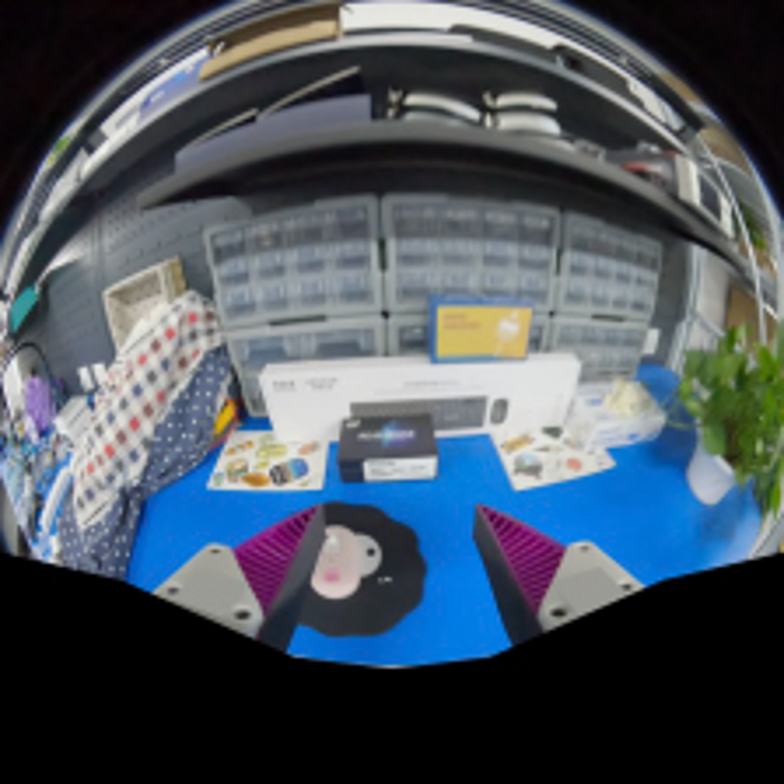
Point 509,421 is 1.1 in above the table.
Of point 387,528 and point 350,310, point 387,528 is lower.
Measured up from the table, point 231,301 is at 10.0 in.
